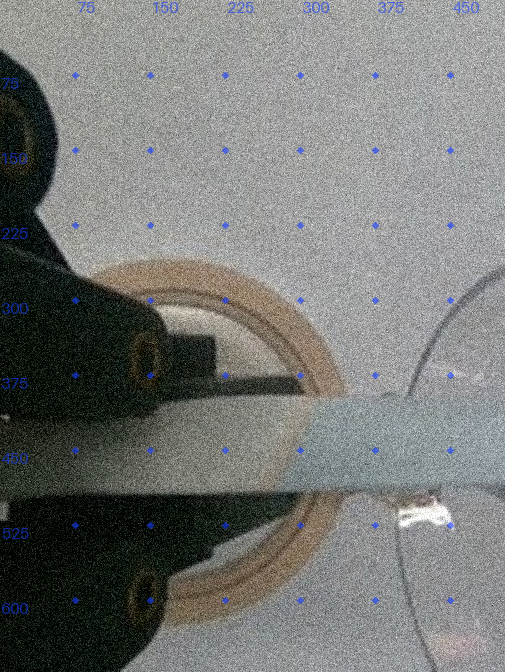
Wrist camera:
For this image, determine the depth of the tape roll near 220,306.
0.149 m

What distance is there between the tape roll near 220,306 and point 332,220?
0.108 m

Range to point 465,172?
0.252 m

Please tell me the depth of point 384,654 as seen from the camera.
0.255 m

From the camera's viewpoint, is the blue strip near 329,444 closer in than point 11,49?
yes

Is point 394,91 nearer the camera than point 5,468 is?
no

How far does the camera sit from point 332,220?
0.246 m

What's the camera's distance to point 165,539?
0.087 m

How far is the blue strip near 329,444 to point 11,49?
0.200 m

